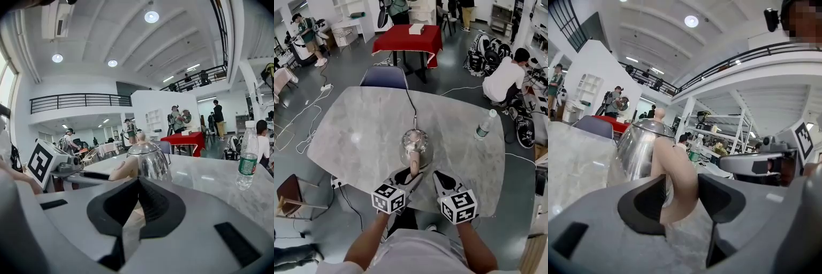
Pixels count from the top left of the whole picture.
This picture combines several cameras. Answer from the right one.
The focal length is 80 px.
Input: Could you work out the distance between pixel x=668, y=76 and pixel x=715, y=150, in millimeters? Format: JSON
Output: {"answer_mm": 7888}
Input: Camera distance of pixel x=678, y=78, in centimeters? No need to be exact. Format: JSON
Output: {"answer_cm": 551}
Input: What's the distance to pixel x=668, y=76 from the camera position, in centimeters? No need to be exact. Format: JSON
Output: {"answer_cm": 639}
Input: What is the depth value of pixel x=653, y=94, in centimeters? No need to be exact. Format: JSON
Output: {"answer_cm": 422}
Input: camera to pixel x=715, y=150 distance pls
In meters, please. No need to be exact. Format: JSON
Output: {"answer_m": 1.67}
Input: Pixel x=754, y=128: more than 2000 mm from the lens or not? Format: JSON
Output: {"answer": true}
